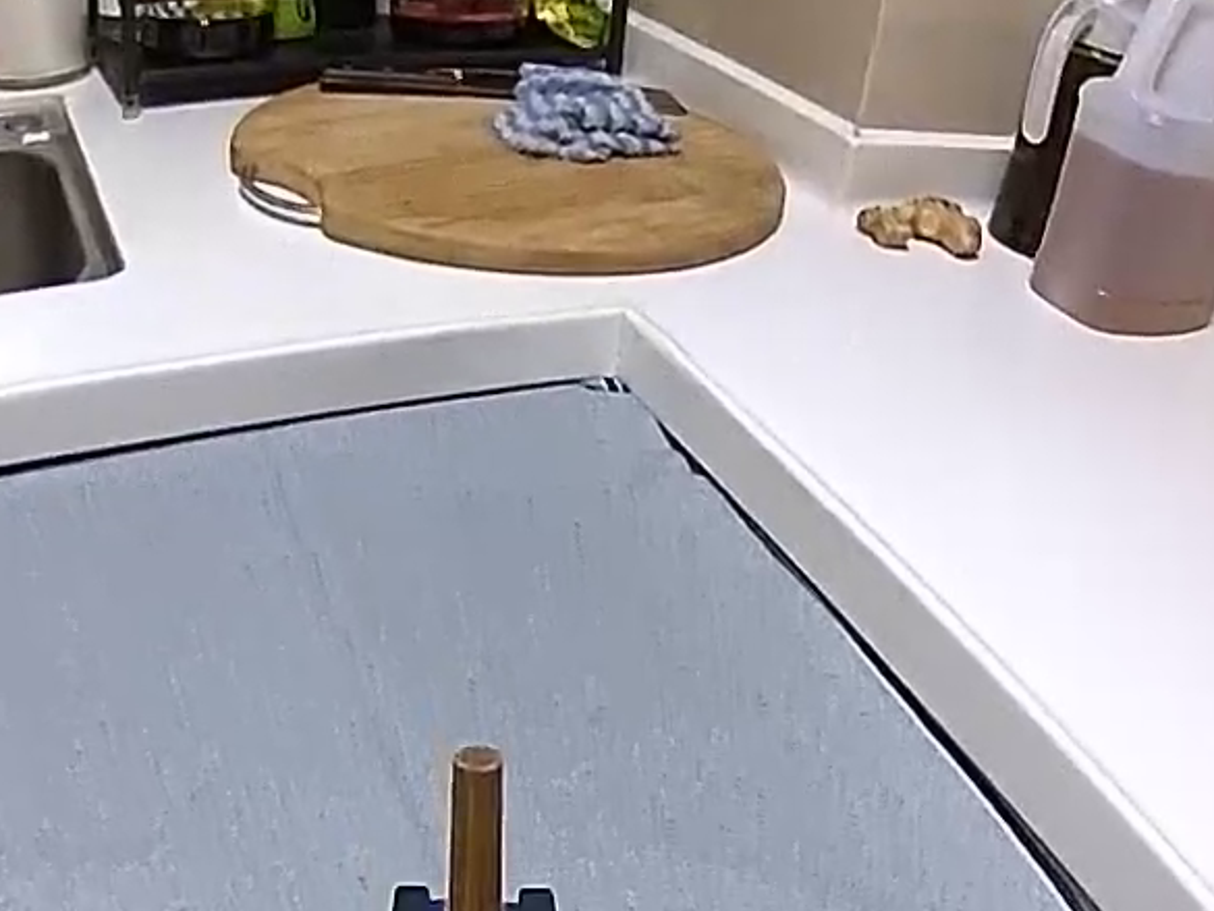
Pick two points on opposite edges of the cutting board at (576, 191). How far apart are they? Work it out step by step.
Actual size ≈ 33.1 cm
Edge pixels: (234, 166), (782, 207)
Size in pixels = sqrt((782 - 234)^2 + (207 - 166)^2) = 550 px
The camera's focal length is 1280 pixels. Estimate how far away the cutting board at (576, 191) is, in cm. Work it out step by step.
Depth = focal length * actual size / size in pixels = 1280 * 33.1 / 550 = 77.0 cm
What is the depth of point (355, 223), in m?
0.664
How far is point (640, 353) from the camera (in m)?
0.618
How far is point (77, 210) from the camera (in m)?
0.720
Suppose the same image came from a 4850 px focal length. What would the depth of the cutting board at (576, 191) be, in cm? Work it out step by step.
Depth = focal length * actual size / size in pixels = 4850 * 33.1 / 550 = 291.9 cm
